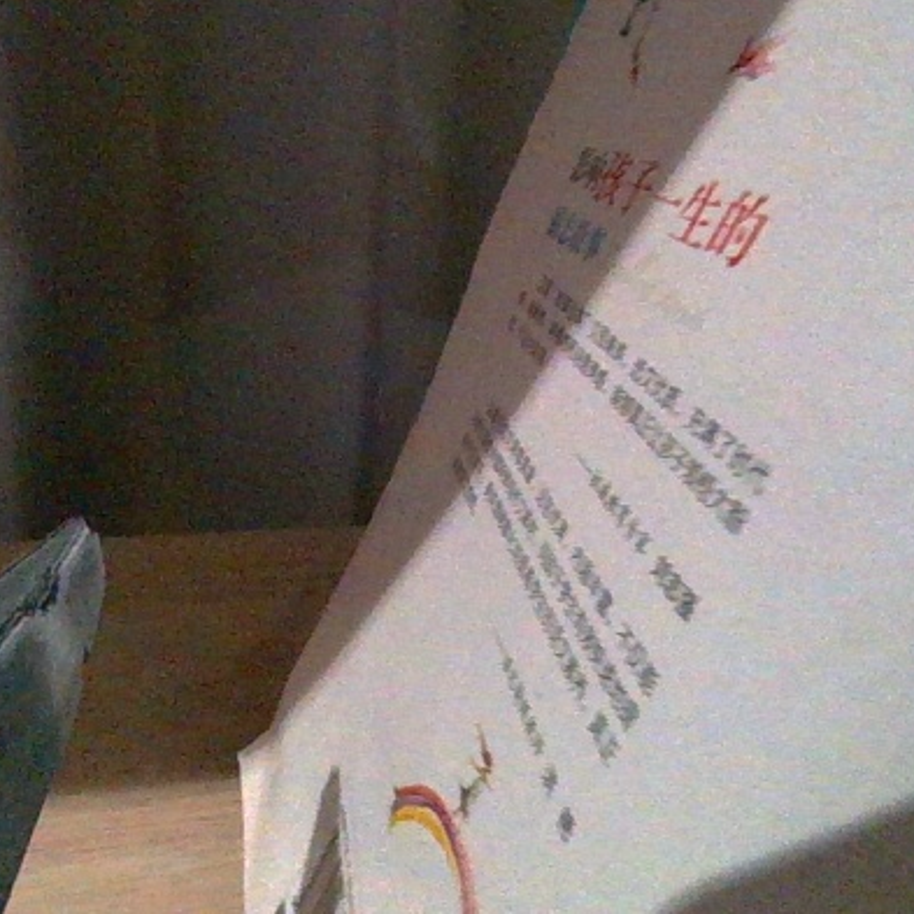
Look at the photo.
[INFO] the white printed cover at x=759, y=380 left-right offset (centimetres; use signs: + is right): +2.5
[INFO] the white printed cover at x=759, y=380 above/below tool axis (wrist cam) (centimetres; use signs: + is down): -2.7
